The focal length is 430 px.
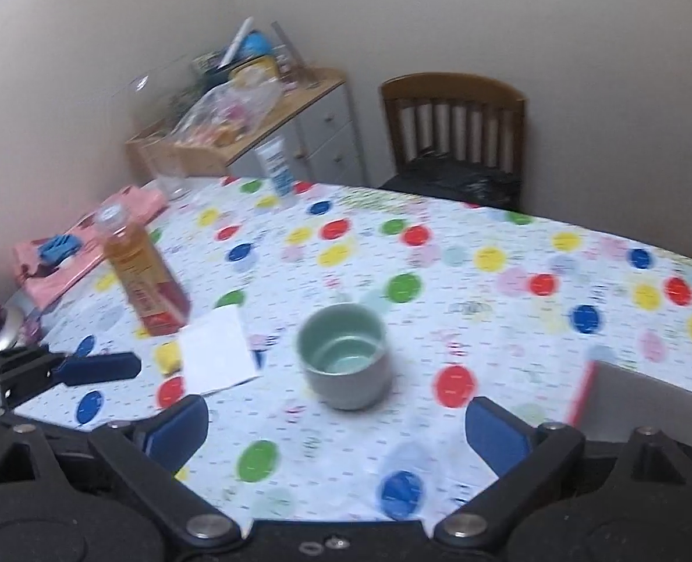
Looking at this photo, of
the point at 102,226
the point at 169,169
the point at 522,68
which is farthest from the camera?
the point at 522,68

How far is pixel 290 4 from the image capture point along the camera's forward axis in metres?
1.173

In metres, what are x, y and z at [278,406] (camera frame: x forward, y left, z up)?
(0.438, 0.071, -0.131)

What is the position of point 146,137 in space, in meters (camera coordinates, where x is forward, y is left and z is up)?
(0.993, 0.511, 0.375)

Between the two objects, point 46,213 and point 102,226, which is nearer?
point 102,226

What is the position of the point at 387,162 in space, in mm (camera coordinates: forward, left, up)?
(1443, -141, 406)

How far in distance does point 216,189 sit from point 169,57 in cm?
56.5

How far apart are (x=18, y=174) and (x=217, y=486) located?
2.821 feet

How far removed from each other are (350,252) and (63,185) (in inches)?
30.20

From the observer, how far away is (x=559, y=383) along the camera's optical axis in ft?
1.286

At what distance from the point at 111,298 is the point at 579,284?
703 mm

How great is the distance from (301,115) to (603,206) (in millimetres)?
938

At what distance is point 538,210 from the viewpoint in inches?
50.52

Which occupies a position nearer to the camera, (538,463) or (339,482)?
(538,463)

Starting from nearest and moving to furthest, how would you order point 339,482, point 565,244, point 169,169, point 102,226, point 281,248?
point 339,482 < point 102,226 < point 565,244 < point 281,248 < point 169,169

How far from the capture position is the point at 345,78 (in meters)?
1.278

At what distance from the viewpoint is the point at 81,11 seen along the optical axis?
0.781 meters

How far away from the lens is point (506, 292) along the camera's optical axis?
500mm

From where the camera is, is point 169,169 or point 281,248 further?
point 169,169

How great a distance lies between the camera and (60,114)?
0.822m

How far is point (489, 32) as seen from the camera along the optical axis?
3.280ft

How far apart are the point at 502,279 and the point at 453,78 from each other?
2.703 ft

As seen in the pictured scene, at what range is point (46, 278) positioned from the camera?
72.4 cm
